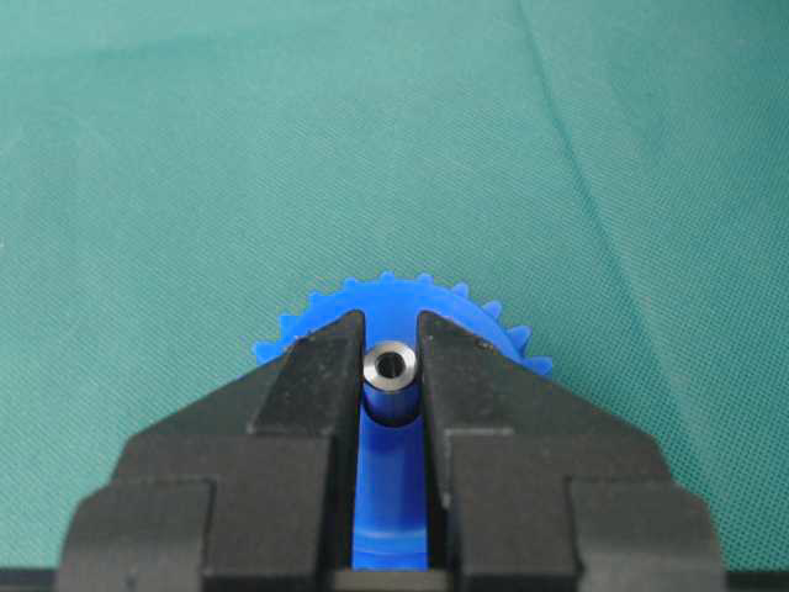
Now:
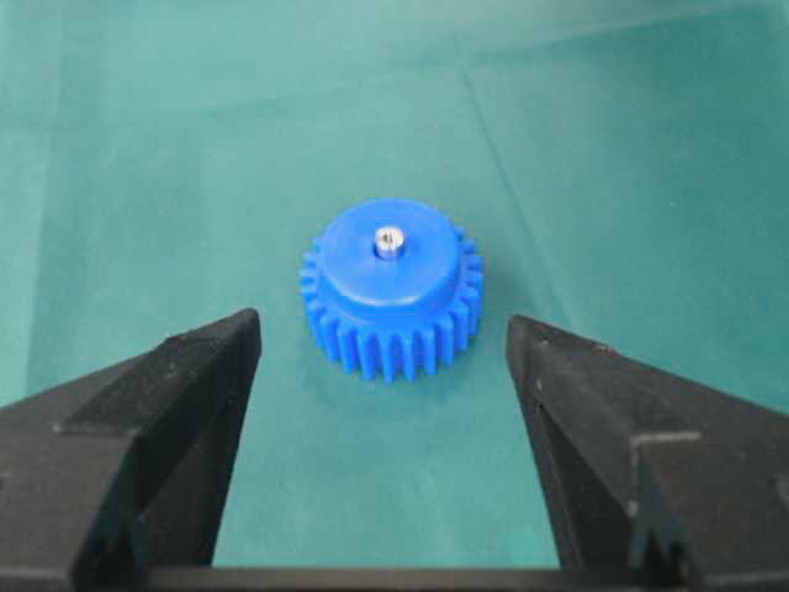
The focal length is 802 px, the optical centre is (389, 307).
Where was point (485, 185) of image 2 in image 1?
[553, 207]
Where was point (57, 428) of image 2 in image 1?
on the gripper
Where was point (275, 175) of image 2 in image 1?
[205, 176]
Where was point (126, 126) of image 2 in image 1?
out of view
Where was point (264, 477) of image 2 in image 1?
out of view
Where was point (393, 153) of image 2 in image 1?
[401, 141]
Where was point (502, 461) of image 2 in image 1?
out of view
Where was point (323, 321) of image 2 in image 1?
hidden
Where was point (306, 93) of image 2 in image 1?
[261, 26]
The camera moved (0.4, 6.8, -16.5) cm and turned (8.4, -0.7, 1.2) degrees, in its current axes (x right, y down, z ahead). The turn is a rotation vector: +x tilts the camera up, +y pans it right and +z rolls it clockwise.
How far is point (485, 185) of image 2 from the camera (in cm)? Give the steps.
In image 1: (553, 207)
Lens distortion: small
Corrected for the turn = (553, 207) rotated by (-8.4, 0.7, -1.2) degrees = (561, 321)
Disparity in y = 321 - 185 = 136 px
Pixels from centre = 321 - 307 = 14 px
Depth = (focal length · move down - pixels from centre · move ahead) / disparity = (802 · 6.8 - 14 · (-16.5)) / 136 = (5453.6 - (-231)) / 136 = 5684.6 / 136 = 41.8 cm
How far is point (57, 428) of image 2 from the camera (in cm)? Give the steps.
In image 1: it moves with the camera, so can't triangulate
Estimated depth ≈ 9.4 cm
